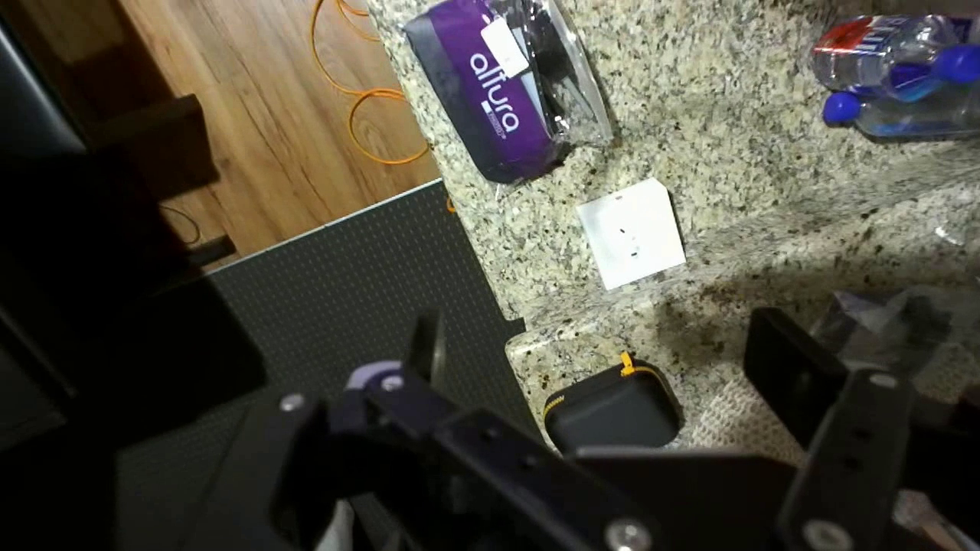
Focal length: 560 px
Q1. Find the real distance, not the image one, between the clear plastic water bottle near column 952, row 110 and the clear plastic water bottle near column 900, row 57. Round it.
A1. ~12 cm.

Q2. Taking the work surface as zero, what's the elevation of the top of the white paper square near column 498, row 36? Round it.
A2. ~7 cm.

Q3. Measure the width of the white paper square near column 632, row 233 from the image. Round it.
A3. ~10 cm.

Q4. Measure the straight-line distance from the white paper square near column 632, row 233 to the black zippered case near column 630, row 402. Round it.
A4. ~21 cm.

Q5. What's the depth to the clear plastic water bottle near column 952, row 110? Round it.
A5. ~58 cm.

